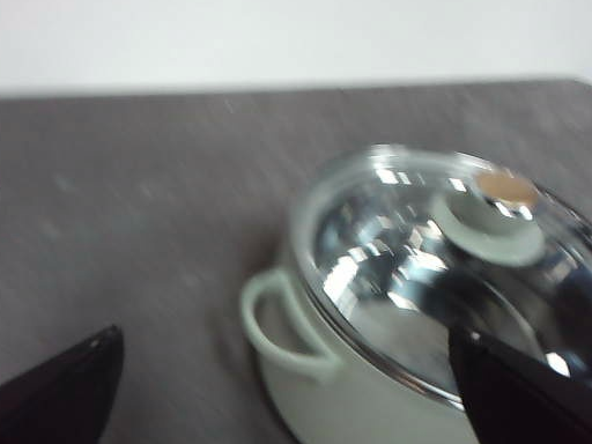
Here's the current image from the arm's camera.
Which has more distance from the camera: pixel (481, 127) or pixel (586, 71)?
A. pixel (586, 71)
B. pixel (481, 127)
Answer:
A
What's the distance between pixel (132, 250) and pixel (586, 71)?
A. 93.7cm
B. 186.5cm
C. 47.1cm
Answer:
A
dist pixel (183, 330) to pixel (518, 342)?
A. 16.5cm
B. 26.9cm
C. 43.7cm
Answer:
B
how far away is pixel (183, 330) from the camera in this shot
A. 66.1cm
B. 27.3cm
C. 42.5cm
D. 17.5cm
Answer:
C
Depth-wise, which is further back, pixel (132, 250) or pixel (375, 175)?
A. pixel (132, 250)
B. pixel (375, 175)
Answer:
A
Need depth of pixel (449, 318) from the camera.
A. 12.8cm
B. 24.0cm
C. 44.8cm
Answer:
C
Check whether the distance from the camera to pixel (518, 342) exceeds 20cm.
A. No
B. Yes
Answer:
B
